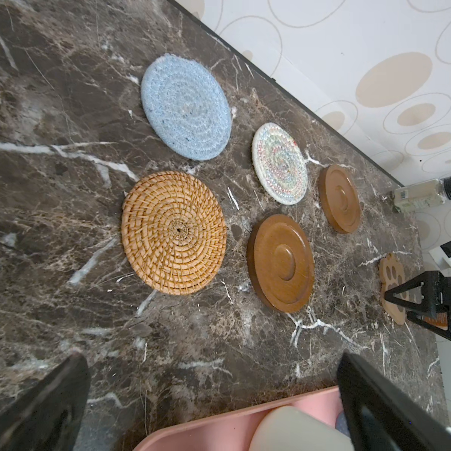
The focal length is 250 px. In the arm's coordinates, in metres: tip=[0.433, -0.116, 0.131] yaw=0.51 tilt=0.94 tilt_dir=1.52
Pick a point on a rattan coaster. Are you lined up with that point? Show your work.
Rattan coaster: at (174, 232)
Going straight down, the gripper lands at: (115, 339)
Offset right in the image ≈ 0.040 m
Offset up in the image ≈ 0.080 m
Image right, in the arm's axes = (cos(yaw), sin(yaw)) = (cos(0.51), sin(0.51)) = (0.873, 0.488)
Image up, in the arm's axes = (-sin(yaw), cos(yaw)) = (-0.488, 0.873)
Move = offset right * image right + offset up * image up = 0.040 * (0.873, 0.488) + 0.080 * (-0.488, 0.873) = (-0.004, 0.089) m
Target = tip + move = (0.433, -0.116) + (-0.004, 0.089) = (0.429, -0.027) m
Length of the move = sqrt((-0.004)^2 + 0.089^2) = 0.089 m
Lined up (within 0.02 m)? 0.089 >= 0.02, so no
